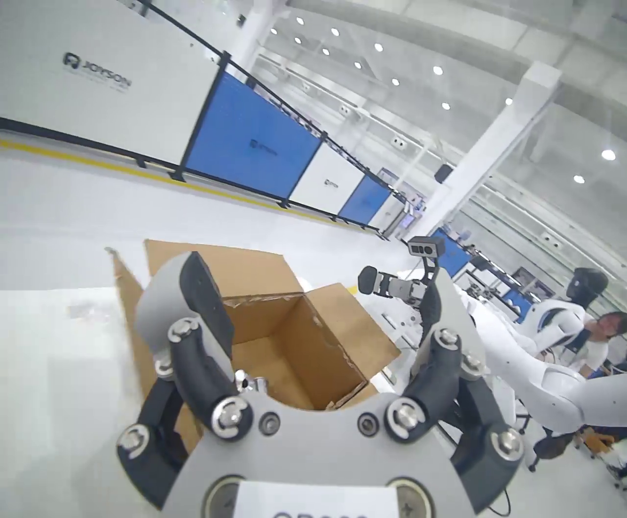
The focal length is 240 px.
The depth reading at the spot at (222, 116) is 7 ft.
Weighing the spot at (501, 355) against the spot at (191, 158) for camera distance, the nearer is the spot at (501, 355).
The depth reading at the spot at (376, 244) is 17 ft.
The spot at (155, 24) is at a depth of 5 ft.
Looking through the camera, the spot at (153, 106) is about 6 ft away.
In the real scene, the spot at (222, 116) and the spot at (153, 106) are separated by 2 ft, point to point.
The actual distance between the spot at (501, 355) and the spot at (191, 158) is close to 9 ft.
